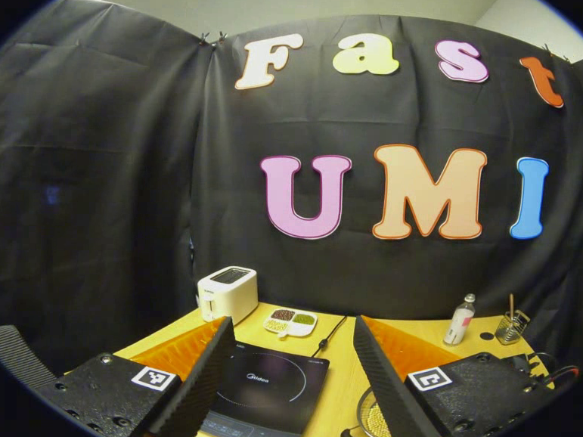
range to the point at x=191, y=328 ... 62.9 centimetres
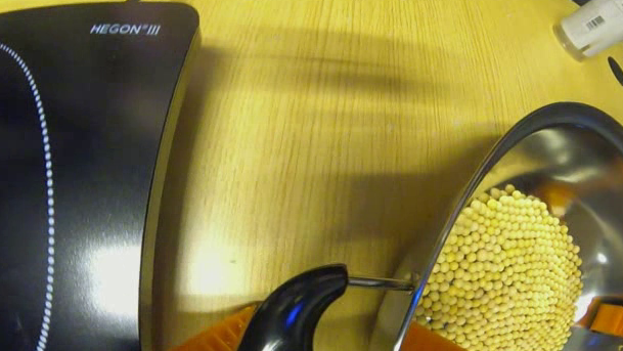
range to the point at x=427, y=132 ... 18.8 centimetres
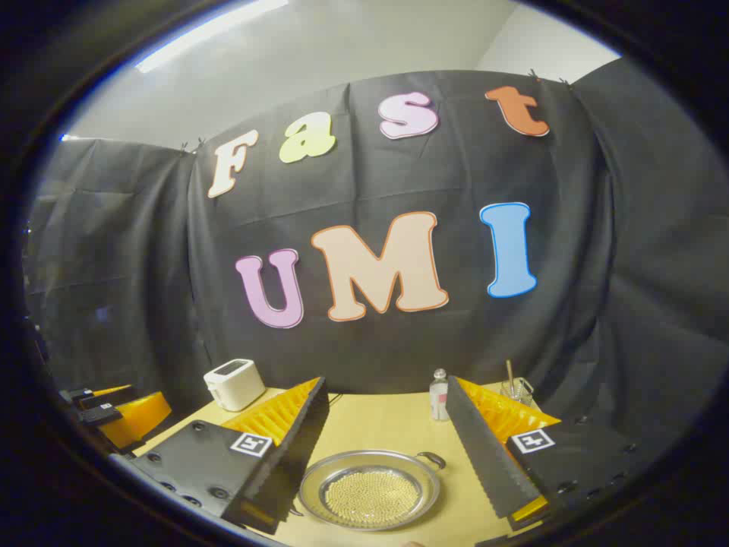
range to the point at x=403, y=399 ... 70.1 centimetres
